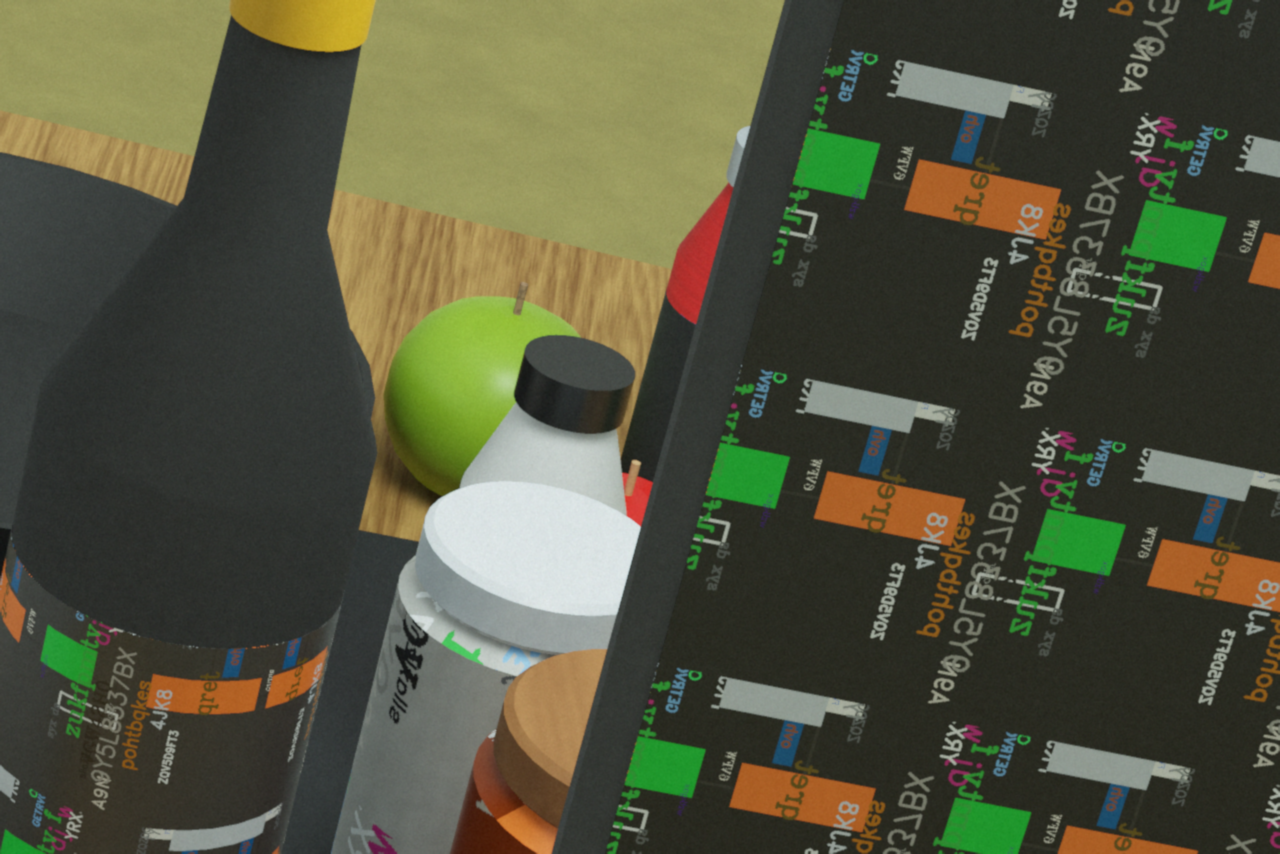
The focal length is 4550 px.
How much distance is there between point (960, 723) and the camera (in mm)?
874

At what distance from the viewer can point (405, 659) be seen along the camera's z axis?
1.125 meters

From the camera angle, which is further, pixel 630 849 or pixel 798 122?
pixel 630 849

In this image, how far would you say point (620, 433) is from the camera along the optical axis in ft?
4.830

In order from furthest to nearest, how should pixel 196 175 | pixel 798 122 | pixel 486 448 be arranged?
pixel 486 448, pixel 196 175, pixel 798 122

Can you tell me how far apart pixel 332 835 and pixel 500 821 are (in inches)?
7.40

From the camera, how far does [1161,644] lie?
2.845 feet

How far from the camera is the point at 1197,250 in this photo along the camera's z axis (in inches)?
32.64

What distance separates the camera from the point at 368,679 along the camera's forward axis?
1.297 meters

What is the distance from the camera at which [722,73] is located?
3676 mm

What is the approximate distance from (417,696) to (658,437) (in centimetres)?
27.8

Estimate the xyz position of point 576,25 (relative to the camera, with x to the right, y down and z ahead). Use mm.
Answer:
(-52, -326, 3692)

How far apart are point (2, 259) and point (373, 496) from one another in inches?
5.77

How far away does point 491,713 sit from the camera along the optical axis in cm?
111.4

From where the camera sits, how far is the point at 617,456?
47.36 inches

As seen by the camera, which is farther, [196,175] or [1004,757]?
[196,175]

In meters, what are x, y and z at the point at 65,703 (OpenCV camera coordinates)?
(-0.127, 0.061, 1.005)

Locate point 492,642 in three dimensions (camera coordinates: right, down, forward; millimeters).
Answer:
(-36, 53, 1111)

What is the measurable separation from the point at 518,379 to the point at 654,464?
0.656ft

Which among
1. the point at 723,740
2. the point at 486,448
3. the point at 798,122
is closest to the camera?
the point at 798,122

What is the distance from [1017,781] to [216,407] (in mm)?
203

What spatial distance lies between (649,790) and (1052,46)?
17.0 centimetres
